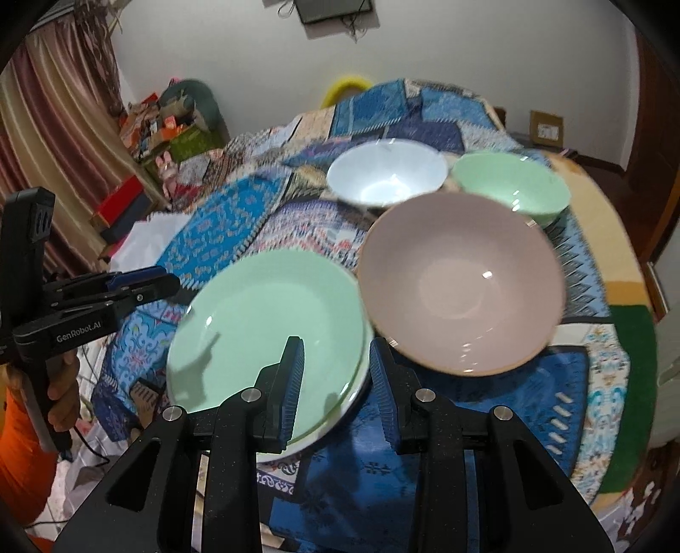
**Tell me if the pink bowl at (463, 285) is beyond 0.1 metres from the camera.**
yes

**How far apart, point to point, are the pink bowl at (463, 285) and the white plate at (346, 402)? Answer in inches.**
5.5

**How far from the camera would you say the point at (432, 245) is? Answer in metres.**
0.226

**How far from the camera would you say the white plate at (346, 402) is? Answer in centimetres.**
15.4

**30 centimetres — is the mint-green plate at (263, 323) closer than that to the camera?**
yes

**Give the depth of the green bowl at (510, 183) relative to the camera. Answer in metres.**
0.265

